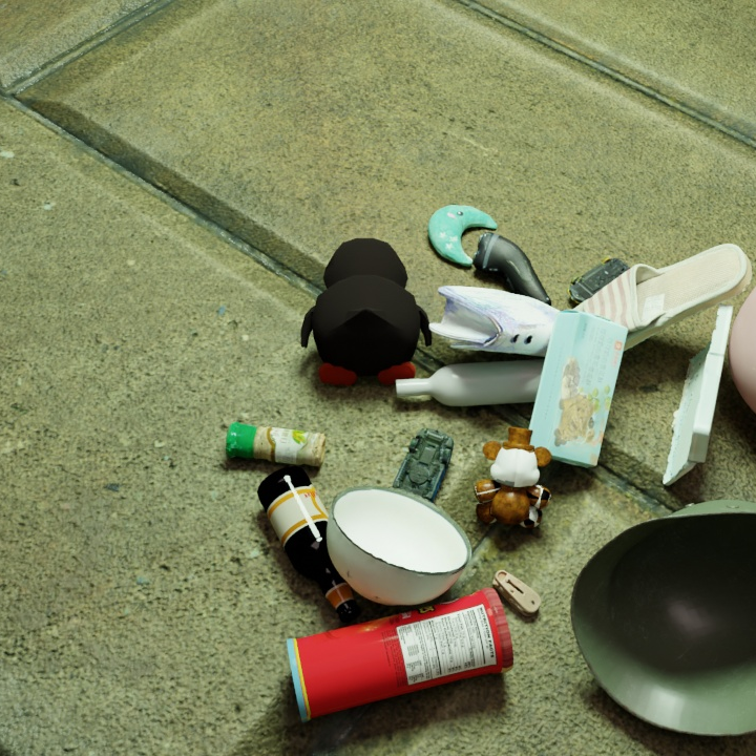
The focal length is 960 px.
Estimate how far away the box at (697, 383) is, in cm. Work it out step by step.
Edges: (717, 309), (686, 473)
True span ≈ 20.0 cm
Span in the image = sqrt((717 - 686)^2 + (473 - 309)^2) = 167 px
Depth = focal length * true span / span in the image = 960 * 20.0 / 167 = 115.0 cm
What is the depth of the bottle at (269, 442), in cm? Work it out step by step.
Edges: (225, 438), (324, 450)
True span ≈ 11.6 cm
Span in the image = sqrt((324 - 225)^2 + (450 - 438)^2) = 100 px
Depth = focal length * true span / span in the image = 960 * 11.6 / 100 = 111.4 cm
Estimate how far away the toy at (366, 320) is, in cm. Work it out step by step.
Edges: (351, 239), (351, 385)
True span ≈ 18.0 cm
Span in the image = 385 - 239 = 146 px
Depth = focal length * true span / span in the image = 960 * 18.0 / 146 = 118.4 cm
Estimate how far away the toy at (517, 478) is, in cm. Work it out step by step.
Edges: (512, 426), (512, 525)
True span ≈ 11.1 cm
Span in the image = 525 - 426 = 99 px
Depth = focal length * true span / span in the image = 960 * 11.1 / 99 = 107.6 cm
